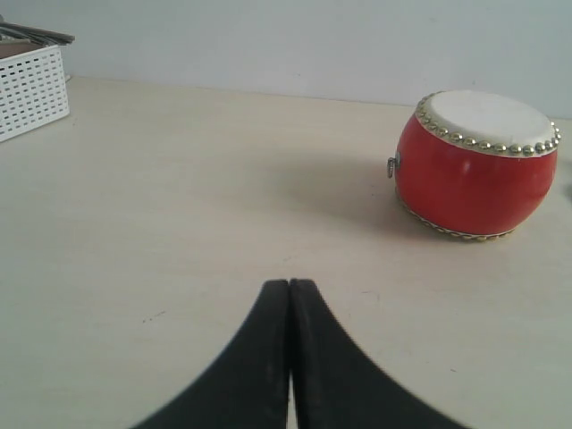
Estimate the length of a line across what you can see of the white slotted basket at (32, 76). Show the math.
Real size ≈ 8.9 cm
Edges: (25, 53), (35, 128)
Apparent size = √((35 − 25)² + (128 − 53)²) = 76 px
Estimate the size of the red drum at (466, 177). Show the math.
Real size ≈ 14.0 cm
Edges: (441, 230), (506, 98)
Apparent size = √((506 − 441)² + (230 − 98)²) = 147 px
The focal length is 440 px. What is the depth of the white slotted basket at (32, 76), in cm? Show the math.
Depth = focal length × real size / apparent size = 440 × 8.9 / 76 = 51.5 cm
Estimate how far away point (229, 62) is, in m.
0.653
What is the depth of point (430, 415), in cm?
6.1
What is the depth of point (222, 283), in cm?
35.2
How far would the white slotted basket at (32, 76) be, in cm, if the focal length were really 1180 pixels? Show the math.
Depth = focal length × real size / apparent size = 1180 × 8.9 / 76 = 138.2 cm
